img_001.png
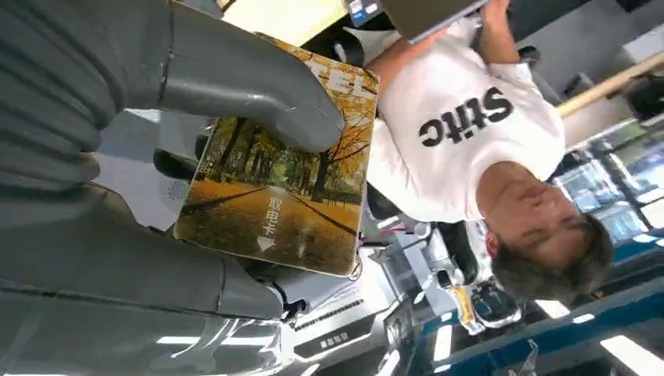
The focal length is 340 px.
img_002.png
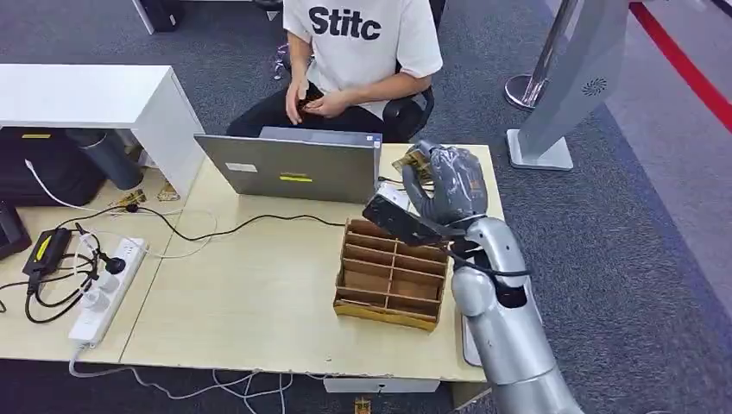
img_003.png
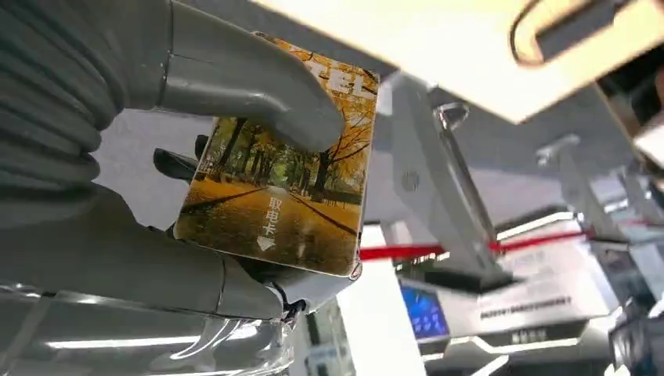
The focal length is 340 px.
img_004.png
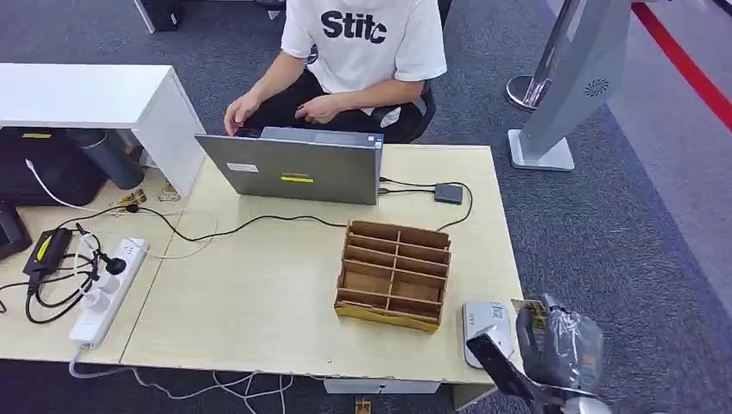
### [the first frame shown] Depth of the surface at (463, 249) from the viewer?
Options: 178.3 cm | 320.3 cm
178.3 cm

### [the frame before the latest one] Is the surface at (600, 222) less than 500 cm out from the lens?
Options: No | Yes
Yes

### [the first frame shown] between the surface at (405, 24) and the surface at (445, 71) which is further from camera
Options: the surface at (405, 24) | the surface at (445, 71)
the surface at (445, 71)

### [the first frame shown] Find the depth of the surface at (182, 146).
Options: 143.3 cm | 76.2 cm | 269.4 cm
143.3 cm

